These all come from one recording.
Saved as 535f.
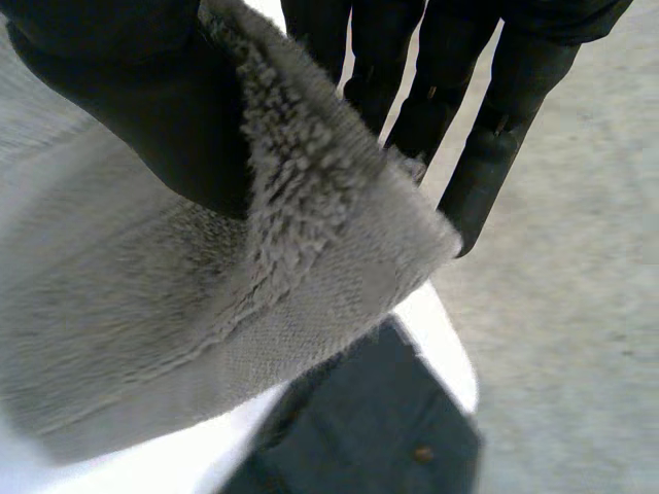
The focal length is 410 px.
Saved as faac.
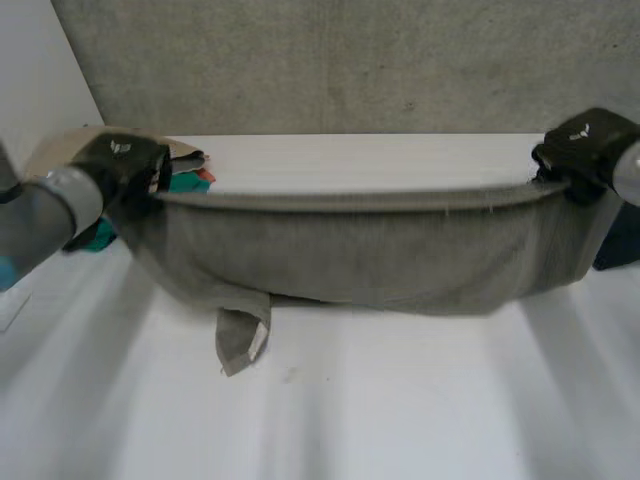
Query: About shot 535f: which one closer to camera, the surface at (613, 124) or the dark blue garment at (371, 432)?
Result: the dark blue garment at (371, 432)
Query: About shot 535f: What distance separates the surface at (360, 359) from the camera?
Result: 353 mm
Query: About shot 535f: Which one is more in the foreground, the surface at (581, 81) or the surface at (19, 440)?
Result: the surface at (19, 440)
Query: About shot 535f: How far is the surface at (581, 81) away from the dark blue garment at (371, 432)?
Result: 472 mm
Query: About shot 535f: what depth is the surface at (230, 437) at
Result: 296 mm
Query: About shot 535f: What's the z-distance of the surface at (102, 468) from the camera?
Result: 233 mm
